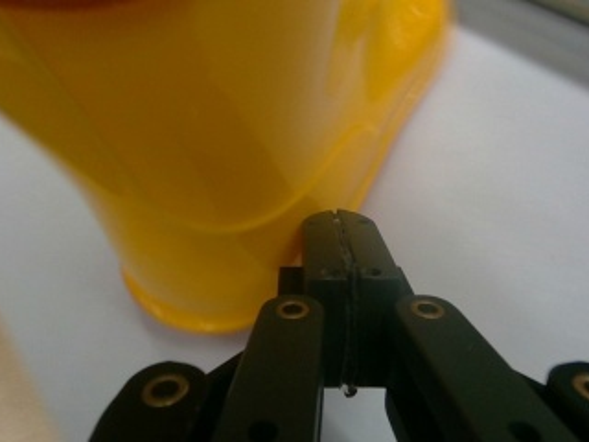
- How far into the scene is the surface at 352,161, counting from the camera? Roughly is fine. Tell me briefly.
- The depth is 137 mm.
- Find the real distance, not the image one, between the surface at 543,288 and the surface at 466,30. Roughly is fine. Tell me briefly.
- My estimate is 140 mm.
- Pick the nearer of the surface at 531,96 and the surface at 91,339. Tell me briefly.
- The surface at 91,339, I think.
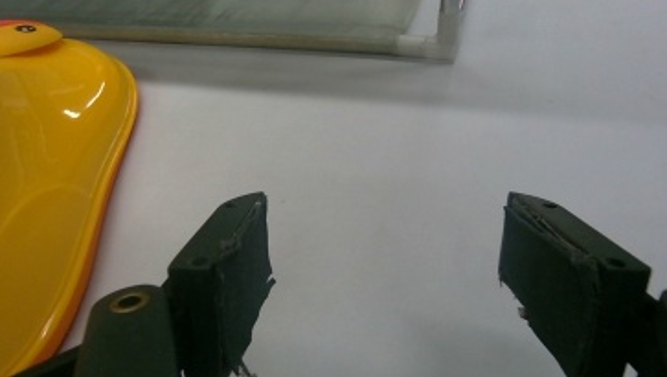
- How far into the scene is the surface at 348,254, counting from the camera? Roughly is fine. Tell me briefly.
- The depth is 155 mm.
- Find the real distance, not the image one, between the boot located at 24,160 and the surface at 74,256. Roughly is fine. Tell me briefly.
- My estimate is 62 mm.
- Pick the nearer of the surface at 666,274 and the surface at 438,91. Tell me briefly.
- The surface at 666,274, I think.
